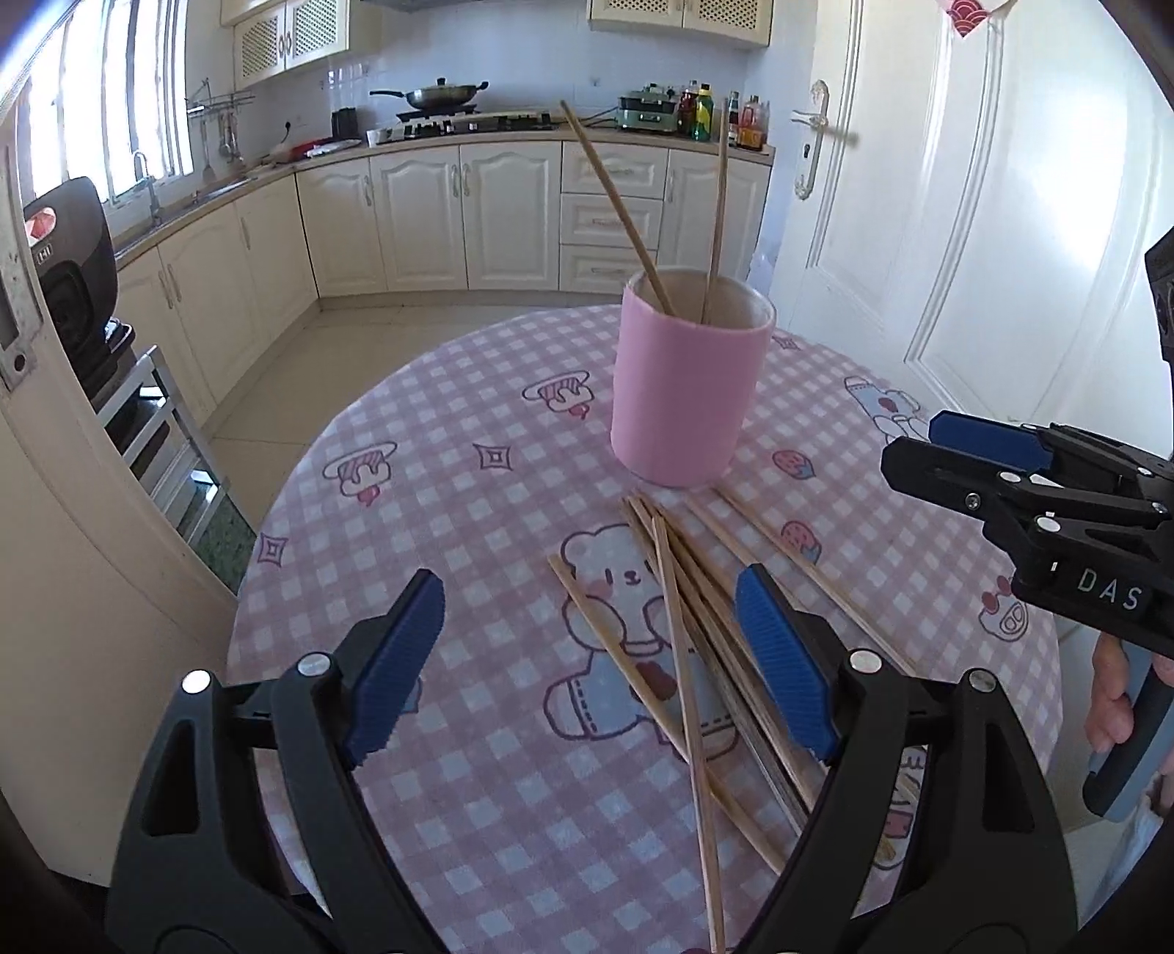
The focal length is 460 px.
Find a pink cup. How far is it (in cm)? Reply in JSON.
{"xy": [687, 379], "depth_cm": 21.7}
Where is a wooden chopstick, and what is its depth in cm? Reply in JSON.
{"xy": [739, 816], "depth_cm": 13.6}
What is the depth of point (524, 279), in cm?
184.4
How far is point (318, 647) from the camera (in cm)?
18.0
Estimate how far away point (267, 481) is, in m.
1.124
